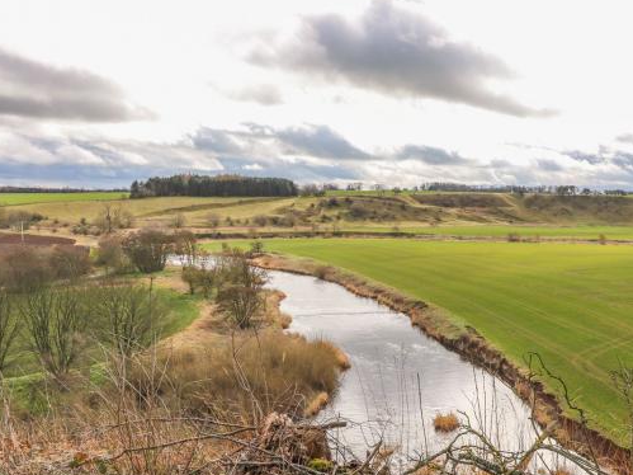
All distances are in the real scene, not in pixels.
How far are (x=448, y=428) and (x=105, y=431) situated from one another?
16371 millimetres

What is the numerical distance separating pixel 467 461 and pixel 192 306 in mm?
41368

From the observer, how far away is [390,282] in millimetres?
53068

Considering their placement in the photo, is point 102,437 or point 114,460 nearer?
point 114,460

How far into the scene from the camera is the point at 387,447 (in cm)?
418

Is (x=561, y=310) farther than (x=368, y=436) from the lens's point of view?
Yes

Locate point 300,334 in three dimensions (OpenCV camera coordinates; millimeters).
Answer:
(-1043, 6675, 32399)

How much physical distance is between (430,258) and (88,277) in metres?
47.7

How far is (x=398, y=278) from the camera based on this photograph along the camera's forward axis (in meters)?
54.8

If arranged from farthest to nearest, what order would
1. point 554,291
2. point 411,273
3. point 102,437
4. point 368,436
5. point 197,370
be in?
point 411,273 > point 554,291 > point 197,370 > point 368,436 > point 102,437

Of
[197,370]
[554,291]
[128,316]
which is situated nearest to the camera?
[197,370]

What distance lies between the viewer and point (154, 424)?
4383 millimetres

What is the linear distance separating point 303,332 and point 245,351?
38.6 feet

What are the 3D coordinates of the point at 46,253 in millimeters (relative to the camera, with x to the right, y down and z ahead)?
(-18754, 1144, 34447)

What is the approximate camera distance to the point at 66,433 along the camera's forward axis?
5106mm

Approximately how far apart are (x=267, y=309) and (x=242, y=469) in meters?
37.3

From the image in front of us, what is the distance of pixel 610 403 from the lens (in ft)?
65.9

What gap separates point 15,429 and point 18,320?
23969mm

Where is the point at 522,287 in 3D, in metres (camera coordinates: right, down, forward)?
(20.43, 5.03, 45.26)

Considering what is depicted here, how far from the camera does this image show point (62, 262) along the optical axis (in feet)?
107

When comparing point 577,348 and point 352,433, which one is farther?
point 577,348

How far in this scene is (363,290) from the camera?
52589 millimetres

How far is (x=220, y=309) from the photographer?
36343 millimetres
